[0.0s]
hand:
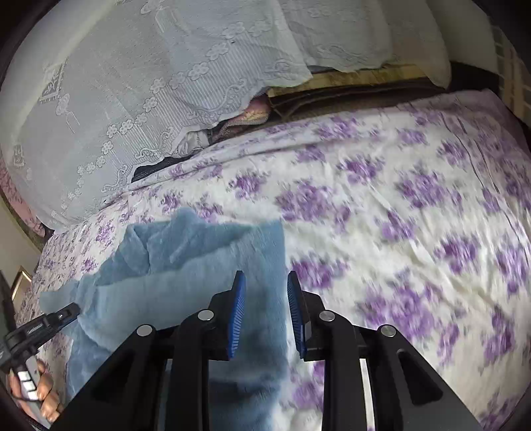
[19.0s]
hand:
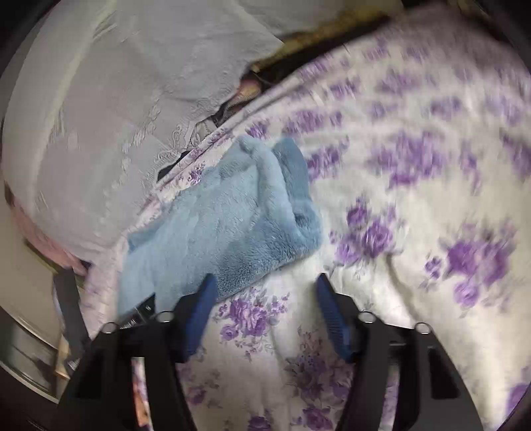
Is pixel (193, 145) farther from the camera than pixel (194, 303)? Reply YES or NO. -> YES
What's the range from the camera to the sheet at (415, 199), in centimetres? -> 10.4 cm
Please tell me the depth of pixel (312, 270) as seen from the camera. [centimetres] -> 12.8 cm
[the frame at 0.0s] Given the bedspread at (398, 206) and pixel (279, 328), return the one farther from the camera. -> the bedspread at (398, 206)
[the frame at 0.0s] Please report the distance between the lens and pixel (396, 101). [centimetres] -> 33.0 cm
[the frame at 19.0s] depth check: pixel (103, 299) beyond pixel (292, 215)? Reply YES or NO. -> YES
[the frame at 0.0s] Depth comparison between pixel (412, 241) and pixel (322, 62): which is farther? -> pixel (322, 62)
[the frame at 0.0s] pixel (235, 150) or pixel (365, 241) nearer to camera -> pixel (365, 241)
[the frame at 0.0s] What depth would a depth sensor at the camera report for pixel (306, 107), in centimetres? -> 39.3 cm
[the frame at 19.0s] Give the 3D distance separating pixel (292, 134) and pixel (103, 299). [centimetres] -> 66.4 cm
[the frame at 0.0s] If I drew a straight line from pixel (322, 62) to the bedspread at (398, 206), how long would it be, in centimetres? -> 33.4 cm
